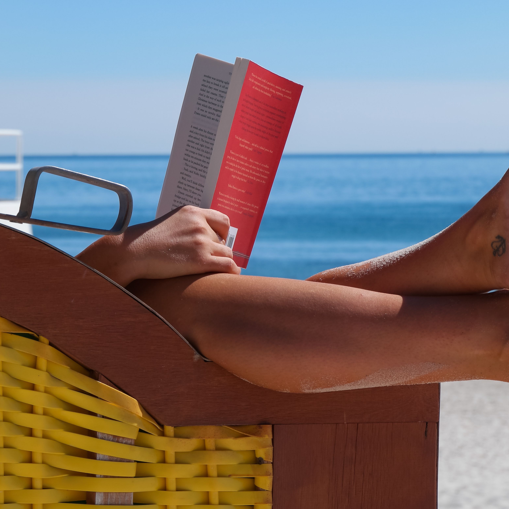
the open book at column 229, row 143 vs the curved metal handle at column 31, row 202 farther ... the open book
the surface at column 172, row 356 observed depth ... 842 millimetres
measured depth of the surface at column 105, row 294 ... 823 millimetres
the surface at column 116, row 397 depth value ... 824 millimetres
